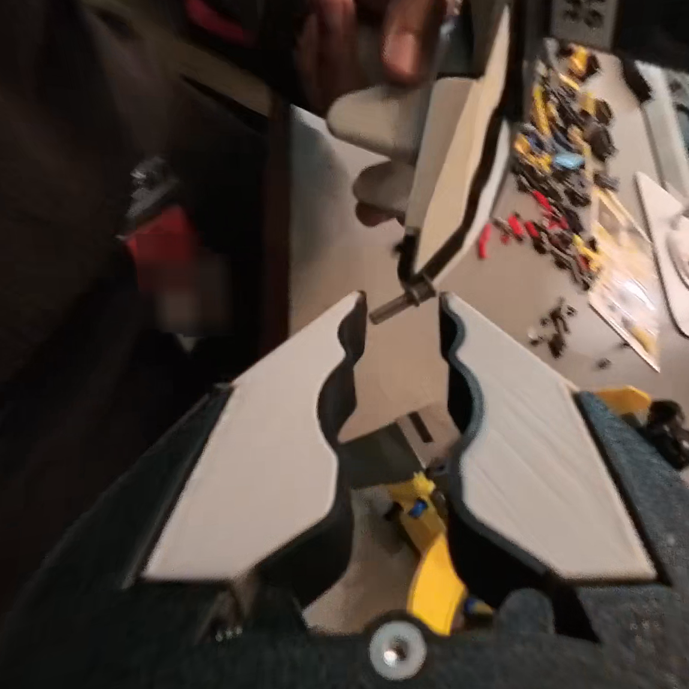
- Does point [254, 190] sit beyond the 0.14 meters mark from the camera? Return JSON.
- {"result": true}
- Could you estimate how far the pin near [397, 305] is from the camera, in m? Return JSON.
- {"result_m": 0.165}
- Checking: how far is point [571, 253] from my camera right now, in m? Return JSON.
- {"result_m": 0.406}
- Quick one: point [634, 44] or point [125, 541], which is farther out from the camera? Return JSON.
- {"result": "point [634, 44]"}
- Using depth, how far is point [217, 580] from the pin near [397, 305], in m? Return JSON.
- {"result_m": 0.115}
